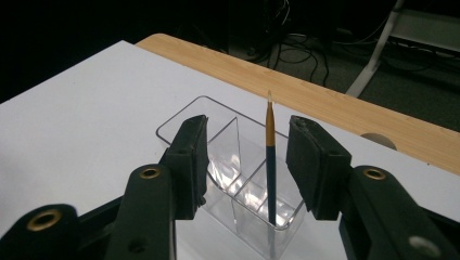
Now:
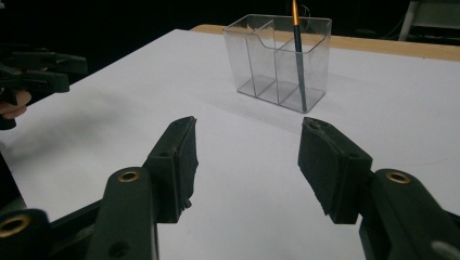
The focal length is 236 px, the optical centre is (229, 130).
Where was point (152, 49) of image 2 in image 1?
[85, 73]
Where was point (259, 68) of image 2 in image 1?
[211, 195]
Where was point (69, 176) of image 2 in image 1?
out of view
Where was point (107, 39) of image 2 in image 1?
[35, 35]
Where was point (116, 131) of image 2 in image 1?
out of view
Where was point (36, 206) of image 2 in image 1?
out of view
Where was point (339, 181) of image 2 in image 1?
on the gripper
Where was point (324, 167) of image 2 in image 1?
on the gripper
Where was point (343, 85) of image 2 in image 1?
hidden
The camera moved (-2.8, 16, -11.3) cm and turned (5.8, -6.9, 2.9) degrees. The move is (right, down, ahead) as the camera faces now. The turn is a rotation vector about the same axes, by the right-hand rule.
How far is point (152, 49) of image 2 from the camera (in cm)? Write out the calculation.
In image 1: (85, 73)
Lens distortion: small
Corrected for the turn = (85, 73) rotated by (-5.8, 6.9, -2.9) degrees = (122, 107)
Parallax in y = 107 - 49 = 58 px
Pixels from centre = 107 - 130 = -23 px
Depth = (focal length × move down - pixels from centre × move ahead) / parallax = (236 × 16 - (-23) × (-11.3)) / 58 = (3776 - 259.9) / 58 = 3516.1 / 58 = 60.6 cm
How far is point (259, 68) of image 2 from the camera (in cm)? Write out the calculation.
In image 1: (211, 195)
Lens distortion: small
Corrected for the turn = (211, 195) rotated by (-5.8, 6.9, -2.9) degrees = (243, 222)
Parallax in y = 222 - 68 = 154 px
Pixels from centre = 222 - 130 = 92 px
Depth = (focal length × move down - pixels from centre × move ahead) / parallax = (236 × 16 - 92 × (-11.3)) / 154 = (3776 - (-1039.6)) / 154 = 4815.6 / 154 = 31.3 cm
